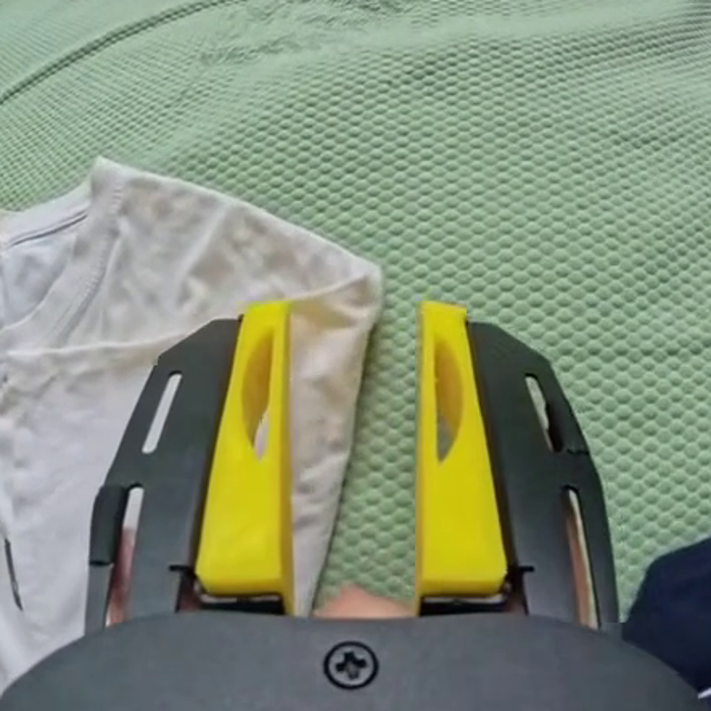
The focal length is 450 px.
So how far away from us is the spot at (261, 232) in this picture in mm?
About 207 mm
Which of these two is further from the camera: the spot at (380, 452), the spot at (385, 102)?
The spot at (385, 102)
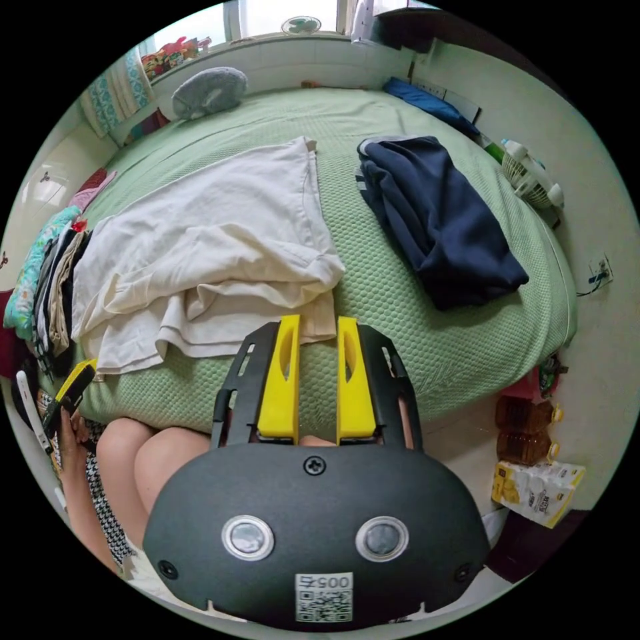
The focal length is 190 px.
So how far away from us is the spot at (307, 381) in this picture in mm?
About 170 mm
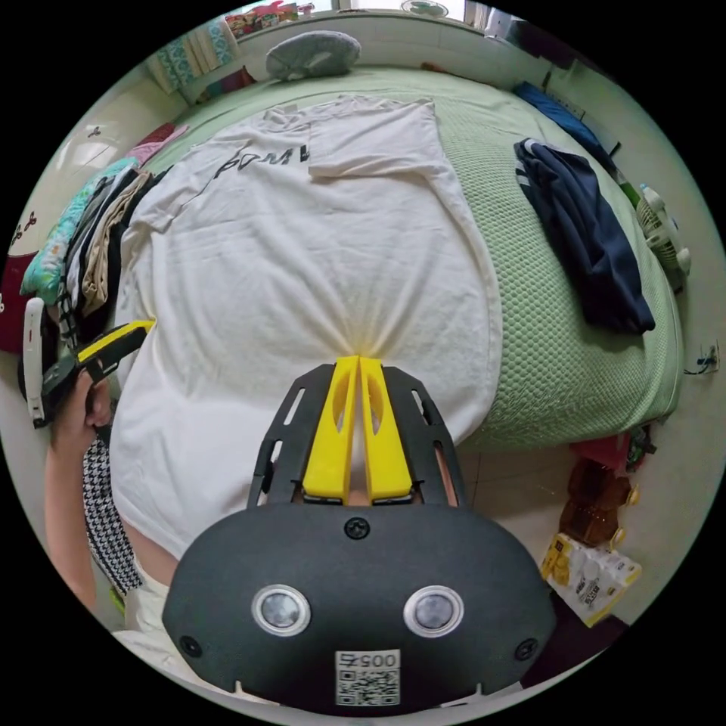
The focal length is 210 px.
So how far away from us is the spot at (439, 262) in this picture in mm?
About 156 mm
